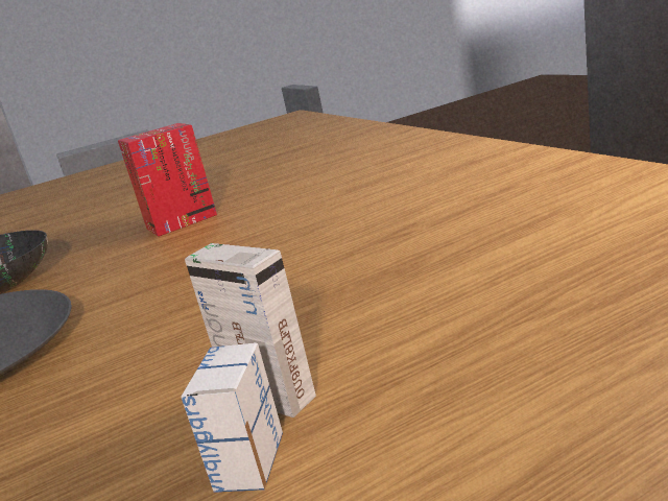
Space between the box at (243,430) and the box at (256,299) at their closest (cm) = 1.2 cm
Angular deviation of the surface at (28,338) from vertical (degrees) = 90 deg
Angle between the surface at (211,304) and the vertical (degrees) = 0 deg
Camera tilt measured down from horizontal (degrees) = 22 deg
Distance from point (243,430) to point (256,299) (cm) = 6.0 cm
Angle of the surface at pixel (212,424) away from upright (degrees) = 0 deg
